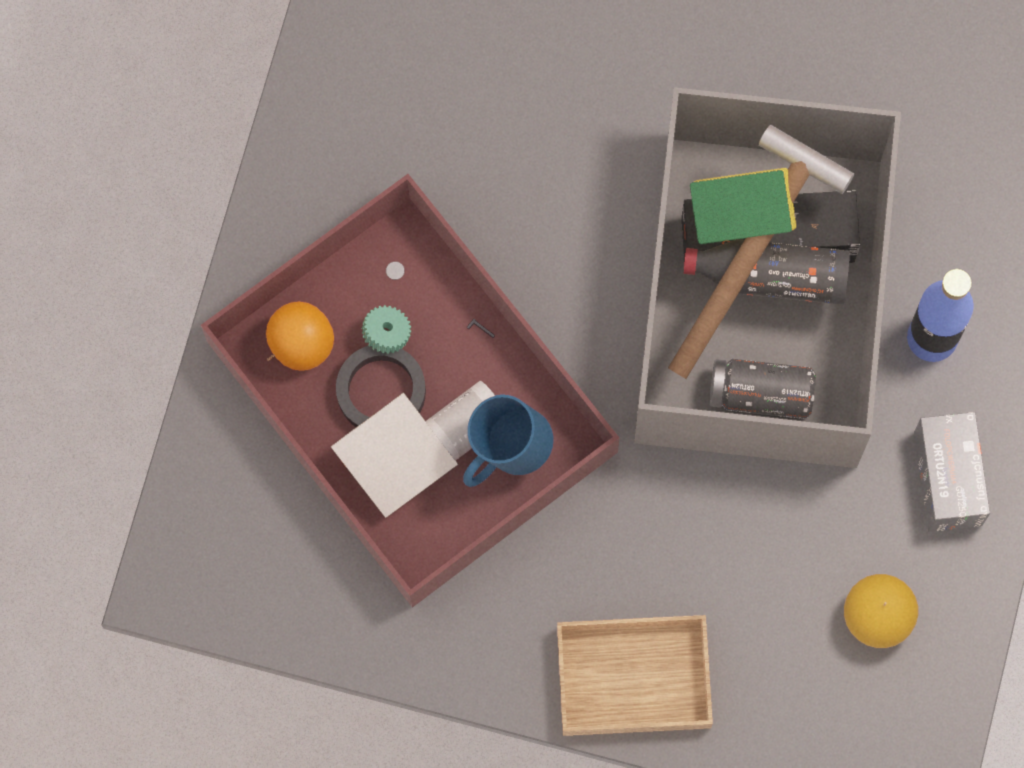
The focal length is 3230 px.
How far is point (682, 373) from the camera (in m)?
3.668
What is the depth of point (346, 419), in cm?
377.2
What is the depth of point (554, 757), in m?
4.593
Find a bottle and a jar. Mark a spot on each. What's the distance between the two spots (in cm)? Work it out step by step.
Bottle: pixel (941, 317), depth ≈ 363.3 cm
Jar: pixel (763, 388), depth ≈ 371.5 cm
Gap across the image ≈ 20.9 cm
Depth gap = 371.5 - 363.3 = 8.2 cm
Straight-line distance = sqrt(gap across the image^2 + depth gap^2) = sqrt(20.9^2 + 8.2^2) = 22.5 cm
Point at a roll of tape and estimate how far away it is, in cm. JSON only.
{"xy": [367, 358], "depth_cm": 376.6}
